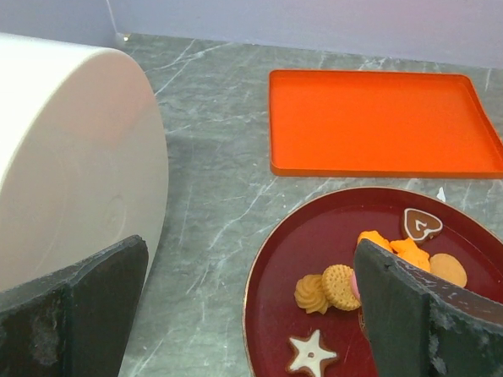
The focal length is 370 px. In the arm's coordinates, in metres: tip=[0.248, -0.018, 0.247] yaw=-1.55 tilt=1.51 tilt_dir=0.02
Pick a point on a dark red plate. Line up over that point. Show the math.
Dark red plate: at (311, 241)
Going straight down, the gripper lands at: (245, 359)
Error right in the picture ≈ 0.070 m
Error up in the picture ≈ 0.132 m
Picture right, in the arm's axes = (cos(yaw), sin(yaw)) = (cos(-1.55), sin(-1.55)) = (0.021, -1.000)
Picture up, in the arm's axes = (-sin(yaw), cos(yaw)) = (1.000, 0.021)
Move = error right · picture right + error up · picture up = 0.070 · (0.021, -1.000) + 0.132 · (1.000, 0.021) = (0.133, -0.067) m
New position = tip + move = (0.248, -0.018) + (0.133, -0.067) = (0.381, -0.085) m
Distance to move = √(0.133² + (-0.067)²) = 0.149 m
Lined up already (within 0.02 m)? 0.149 ≥ 0.02, so no
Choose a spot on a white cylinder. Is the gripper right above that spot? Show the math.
White cylinder: at (37, 158)
Going straight down, the gripper lands at: (245, 359)
Error right in the picture ≈ -0.107 m
Error up in the picture ≈ 0.048 m
Picture right, in the arm's axes = (cos(yaw), sin(yaw)) = (cos(-1.55), sin(-1.55)) = (0.021, -1.000)
Picture up, in the arm's axes = (-sin(yaw), cos(yaw)) = (1.000, 0.021)
Move = error right · picture right + error up · picture up = -0.107 · (0.021, -1.000) + 0.048 · (1.000, 0.021) = (0.046, 0.108) m
New position = tip + move = (0.248, -0.018) + (0.046, 0.108) = (0.294, 0.090) m
Distance to move = √(0.046² + 0.108²) = 0.117 m
Lined up (within 0.02 m)? 0.117 ≥ 0.02, so no
